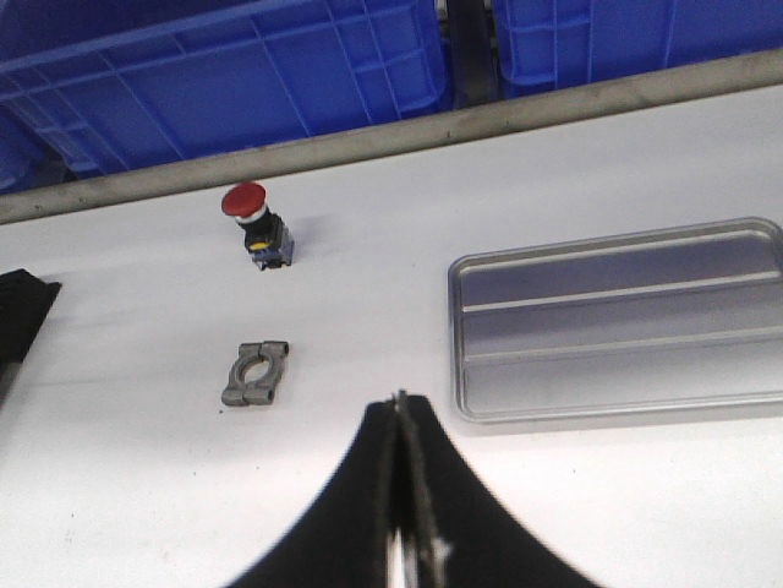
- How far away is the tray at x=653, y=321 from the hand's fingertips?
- ~13.4 inches
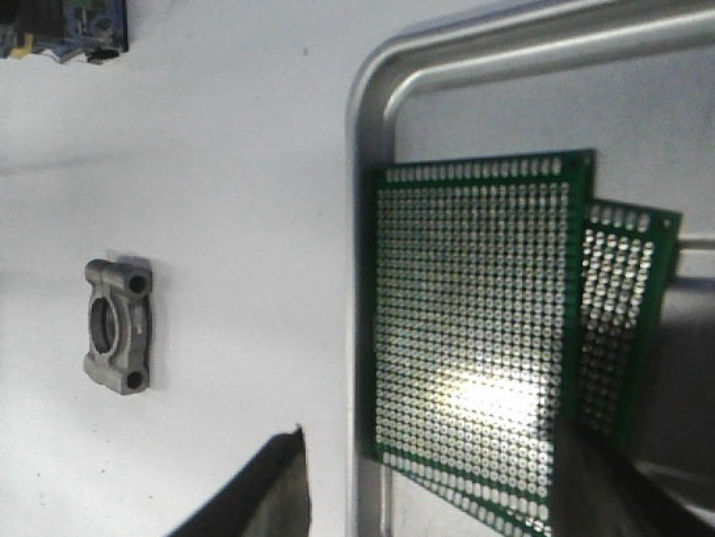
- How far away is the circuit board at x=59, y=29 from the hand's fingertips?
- ~9.1 inches
